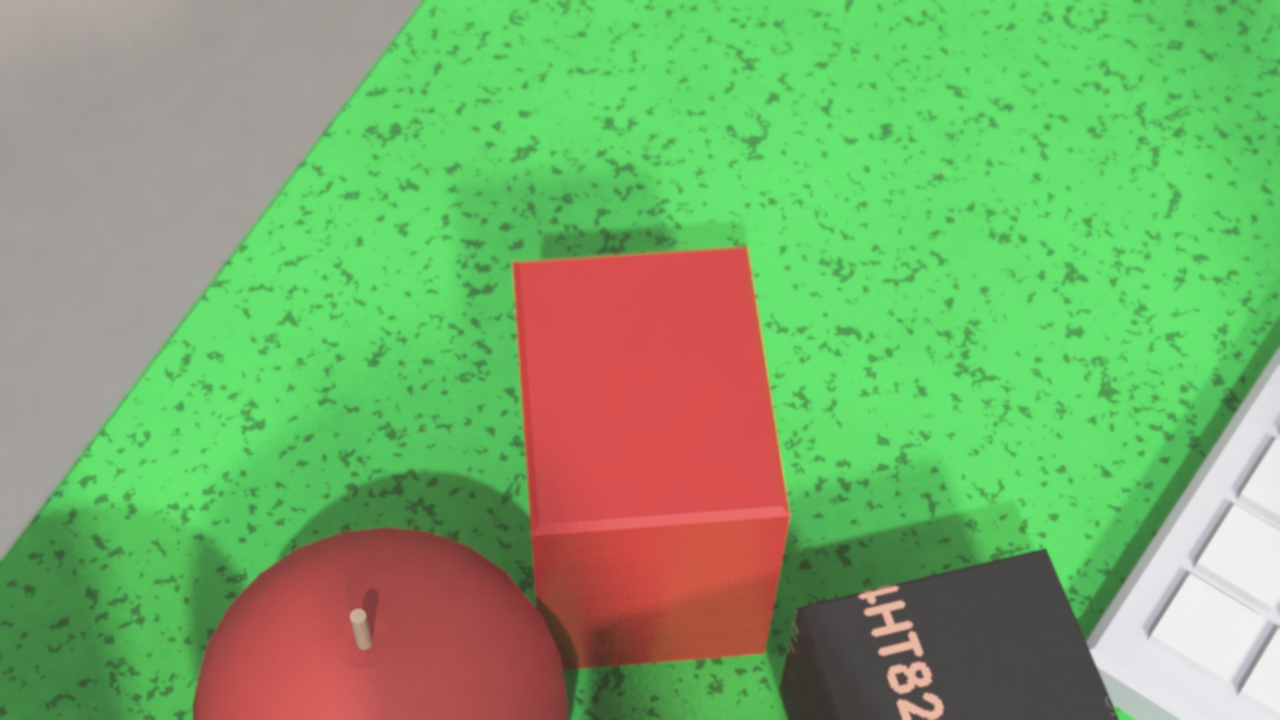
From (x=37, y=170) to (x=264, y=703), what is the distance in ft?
4.328

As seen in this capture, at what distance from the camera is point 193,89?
1584 mm

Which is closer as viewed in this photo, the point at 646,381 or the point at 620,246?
the point at 646,381

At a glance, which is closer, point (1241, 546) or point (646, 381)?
point (646, 381)

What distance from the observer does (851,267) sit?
424mm

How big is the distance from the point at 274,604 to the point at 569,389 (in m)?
0.063

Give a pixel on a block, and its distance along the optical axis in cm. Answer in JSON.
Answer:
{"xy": [649, 456], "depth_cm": 32.6}

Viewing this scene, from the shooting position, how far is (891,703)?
32.5cm

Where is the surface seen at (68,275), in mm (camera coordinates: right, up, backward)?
(-450, 67, -1479)

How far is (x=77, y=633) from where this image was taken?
0.372m

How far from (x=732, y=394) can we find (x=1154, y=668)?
100 millimetres

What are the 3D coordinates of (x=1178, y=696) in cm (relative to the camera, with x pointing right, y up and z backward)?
(10.2, -6.3, -35.4)

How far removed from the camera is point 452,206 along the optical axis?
43.1 centimetres

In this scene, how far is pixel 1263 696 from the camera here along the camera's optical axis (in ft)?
1.153

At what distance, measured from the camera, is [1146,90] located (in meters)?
0.453

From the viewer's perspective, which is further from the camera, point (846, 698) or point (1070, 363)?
point (1070, 363)

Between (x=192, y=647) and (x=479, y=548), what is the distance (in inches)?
2.36

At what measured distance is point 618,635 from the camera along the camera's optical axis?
14.05 inches
